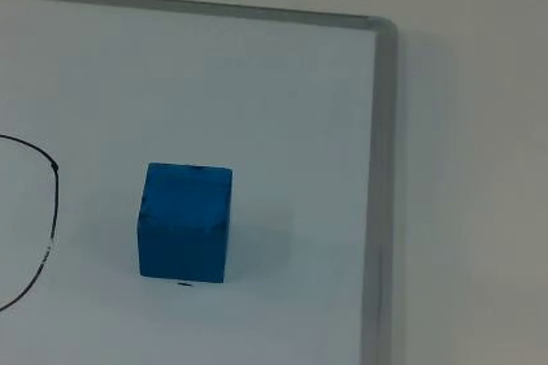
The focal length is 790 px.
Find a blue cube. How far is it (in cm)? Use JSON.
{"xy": [185, 220], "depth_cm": 43.2}
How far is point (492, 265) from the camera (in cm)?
48.0
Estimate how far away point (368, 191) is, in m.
0.52
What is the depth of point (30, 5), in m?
0.66
